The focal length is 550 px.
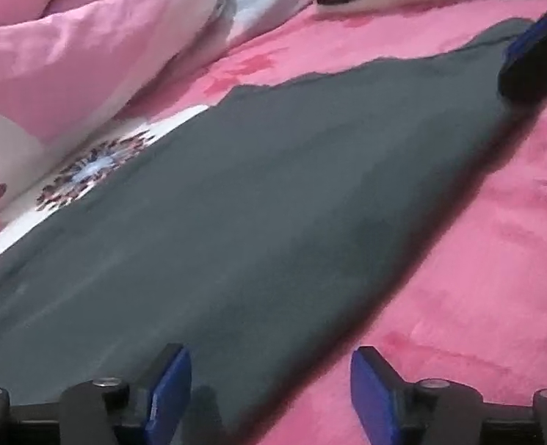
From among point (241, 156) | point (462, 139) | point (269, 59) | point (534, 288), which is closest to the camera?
point (534, 288)

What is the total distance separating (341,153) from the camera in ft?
0.877

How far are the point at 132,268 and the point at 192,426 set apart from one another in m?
0.116

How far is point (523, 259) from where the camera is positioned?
6.80 inches

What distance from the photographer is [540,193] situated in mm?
196

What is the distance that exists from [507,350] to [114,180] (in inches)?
12.15

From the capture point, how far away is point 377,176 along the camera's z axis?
226 millimetres

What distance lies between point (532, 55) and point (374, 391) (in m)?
0.131

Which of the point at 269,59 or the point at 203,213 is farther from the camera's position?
the point at 269,59

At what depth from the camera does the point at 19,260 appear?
0.321m

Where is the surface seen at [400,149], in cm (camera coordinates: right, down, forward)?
(5.6, -3.2, 23.8)

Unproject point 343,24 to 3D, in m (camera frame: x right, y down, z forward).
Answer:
(0.083, -0.231, 0.612)

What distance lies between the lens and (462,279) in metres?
0.178

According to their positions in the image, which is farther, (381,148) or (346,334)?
(381,148)

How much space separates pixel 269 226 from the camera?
0.753 ft

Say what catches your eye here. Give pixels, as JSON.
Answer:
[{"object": "dark grey garment", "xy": [237, 218]}]

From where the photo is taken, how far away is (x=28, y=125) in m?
0.500

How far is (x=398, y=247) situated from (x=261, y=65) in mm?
436
